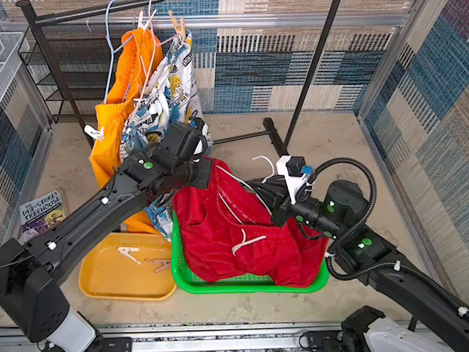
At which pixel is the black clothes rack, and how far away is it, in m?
(37, 16), 0.587 m
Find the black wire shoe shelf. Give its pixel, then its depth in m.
(76, 47), 1.043 m
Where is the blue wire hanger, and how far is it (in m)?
(113, 51), 0.654 m
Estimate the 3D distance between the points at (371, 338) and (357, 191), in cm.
29.6
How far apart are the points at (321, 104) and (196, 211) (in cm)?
72.6
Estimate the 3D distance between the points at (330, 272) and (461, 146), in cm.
52.1
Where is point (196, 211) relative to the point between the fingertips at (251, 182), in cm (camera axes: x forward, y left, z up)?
7.9, 12.2, -8.0
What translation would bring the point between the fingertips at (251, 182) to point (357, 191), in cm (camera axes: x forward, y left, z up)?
-15.3, -15.8, 0.1
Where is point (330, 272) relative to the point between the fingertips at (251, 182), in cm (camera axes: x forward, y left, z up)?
-14.4, -11.5, -14.4
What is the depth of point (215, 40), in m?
1.037
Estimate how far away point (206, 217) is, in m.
0.806
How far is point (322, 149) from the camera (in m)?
1.126
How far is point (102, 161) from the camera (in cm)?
65.2
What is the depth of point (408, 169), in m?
1.016
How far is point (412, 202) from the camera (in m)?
1.002
